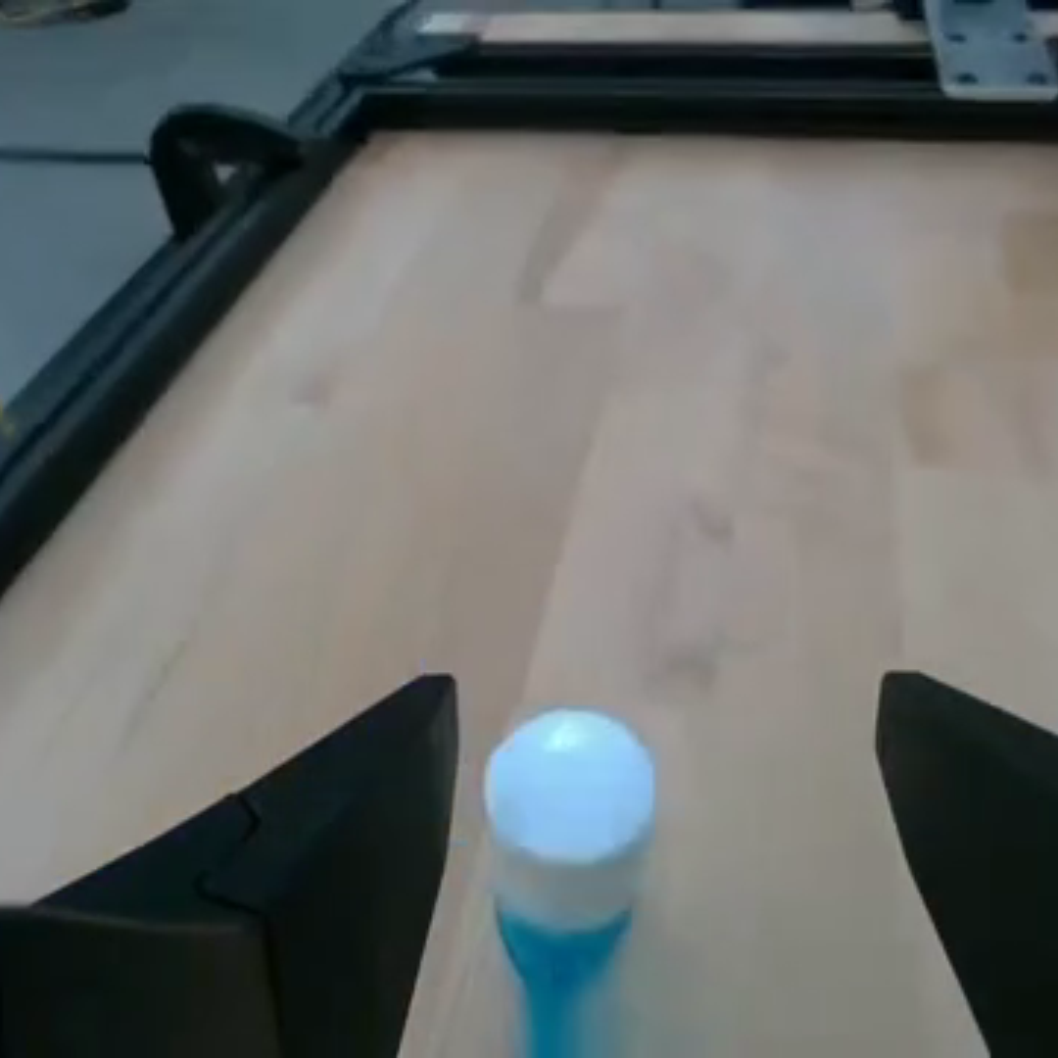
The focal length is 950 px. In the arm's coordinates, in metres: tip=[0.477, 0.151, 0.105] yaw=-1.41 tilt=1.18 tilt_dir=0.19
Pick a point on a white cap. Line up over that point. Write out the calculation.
White cap: at (571, 768)
Going straight down, the gripper lands at: (665, 775)
Gap right in the picture ≈ -0.012 m
Gap up in the picture ≈ 0.000 m
Picture right, in the arm's axes = (cos(yaw), sin(yaw)) = (cos(-1.41), sin(-1.41)) = (0.160, -0.987)
Picture up, in the arm's axes = (-sin(yaw), cos(yaw)) = (0.987, 0.160)
Move = gap right × picture right + gap up × picture up = -0.012 × (0.160, -0.987) + 0.000 × (0.987, 0.160) = (-0.002, 0.012) m
Goal = tip + move = (0.477, 0.151) + (-0.002, 0.012) = (0.475, 0.163) m
Distance to move = √((-0.002)² + 0.012²) = 0.012 m
Lined up before moving (within 0.02 m)? 0.012 < 0.02, so yes
